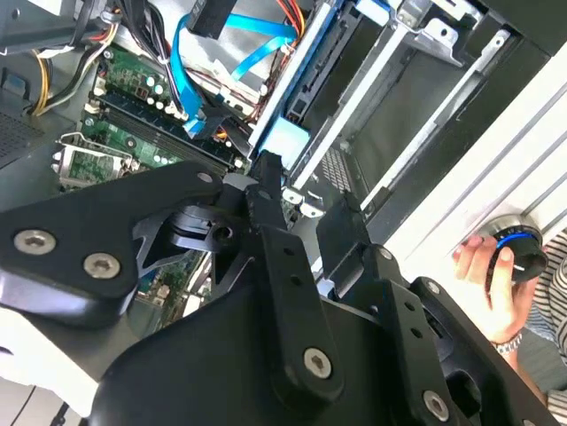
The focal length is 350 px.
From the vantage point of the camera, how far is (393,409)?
0.07 metres

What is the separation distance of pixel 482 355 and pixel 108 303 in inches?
3.59

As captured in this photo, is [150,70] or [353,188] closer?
[353,188]

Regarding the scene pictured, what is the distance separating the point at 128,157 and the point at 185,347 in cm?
34.3

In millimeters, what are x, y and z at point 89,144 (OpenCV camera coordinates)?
(-192, -67, 349)

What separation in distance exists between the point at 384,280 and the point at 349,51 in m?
0.13

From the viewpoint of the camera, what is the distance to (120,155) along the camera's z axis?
36.1 cm

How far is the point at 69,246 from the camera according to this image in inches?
2.58

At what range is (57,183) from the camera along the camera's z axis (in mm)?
380

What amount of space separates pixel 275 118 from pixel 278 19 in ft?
0.50

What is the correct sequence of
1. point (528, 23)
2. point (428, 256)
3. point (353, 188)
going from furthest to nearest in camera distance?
point (428, 256) → point (353, 188) → point (528, 23)

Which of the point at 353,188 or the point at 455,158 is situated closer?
the point at 455,158

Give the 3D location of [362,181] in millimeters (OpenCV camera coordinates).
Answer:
(67, -25, 292)

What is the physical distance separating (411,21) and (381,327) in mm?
159

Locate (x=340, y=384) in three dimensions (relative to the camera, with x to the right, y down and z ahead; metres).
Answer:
(0.010, 0.030, 0.061)

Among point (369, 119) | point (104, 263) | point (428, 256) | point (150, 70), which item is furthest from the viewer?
point (428, 256)

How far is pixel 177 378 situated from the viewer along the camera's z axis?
0.184ft

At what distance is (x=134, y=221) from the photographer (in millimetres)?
79

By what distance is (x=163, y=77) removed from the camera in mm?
321

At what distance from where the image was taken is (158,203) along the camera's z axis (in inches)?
3.47

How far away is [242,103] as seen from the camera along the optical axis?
13.61 inches

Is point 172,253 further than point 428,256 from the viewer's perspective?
No
